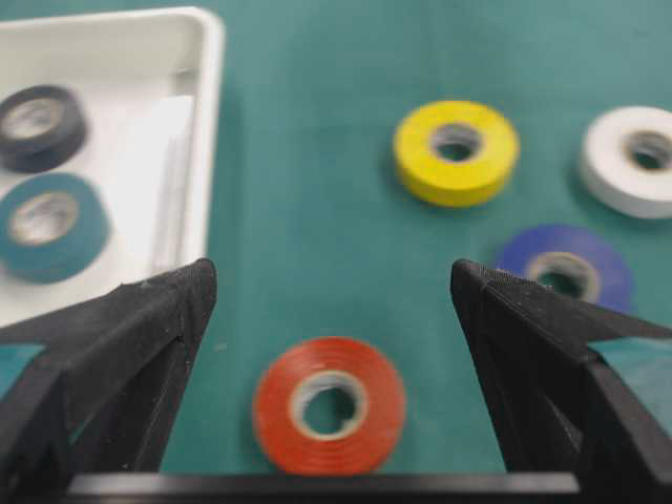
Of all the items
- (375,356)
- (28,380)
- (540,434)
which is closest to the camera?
(28,380)

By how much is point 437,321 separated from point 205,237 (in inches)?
5.99

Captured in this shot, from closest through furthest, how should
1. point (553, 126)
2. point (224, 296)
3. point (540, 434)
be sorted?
point (540, 434)
point (224, 296)
point (553, 126)

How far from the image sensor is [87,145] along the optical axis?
0.466 metres

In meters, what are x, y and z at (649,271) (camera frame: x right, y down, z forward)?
(0.189, 0.014, 0.389)

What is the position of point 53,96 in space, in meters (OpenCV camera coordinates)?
(-0.190, -0.105, 0.464)

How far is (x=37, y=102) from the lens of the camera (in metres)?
0.464

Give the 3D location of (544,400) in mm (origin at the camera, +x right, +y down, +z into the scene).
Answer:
(43, 30, 131)

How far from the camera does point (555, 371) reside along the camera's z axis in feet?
0.348

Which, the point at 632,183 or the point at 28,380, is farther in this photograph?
the point at 632,183

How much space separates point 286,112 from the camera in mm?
474

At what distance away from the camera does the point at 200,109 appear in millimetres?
426

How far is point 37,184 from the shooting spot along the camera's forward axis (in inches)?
16.59

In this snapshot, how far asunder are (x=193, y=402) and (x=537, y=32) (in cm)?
36.9

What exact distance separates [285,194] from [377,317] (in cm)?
10.6

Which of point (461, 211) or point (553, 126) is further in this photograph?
point (553, 126)

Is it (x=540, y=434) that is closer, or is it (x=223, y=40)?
(x=540, y=434)

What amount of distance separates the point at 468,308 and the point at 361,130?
32.4 cm

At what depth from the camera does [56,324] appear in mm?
110

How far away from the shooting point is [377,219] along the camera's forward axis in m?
0.420

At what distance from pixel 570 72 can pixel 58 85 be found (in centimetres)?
36.5

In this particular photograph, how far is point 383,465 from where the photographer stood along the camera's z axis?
337 mm

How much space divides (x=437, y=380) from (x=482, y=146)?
0.156m
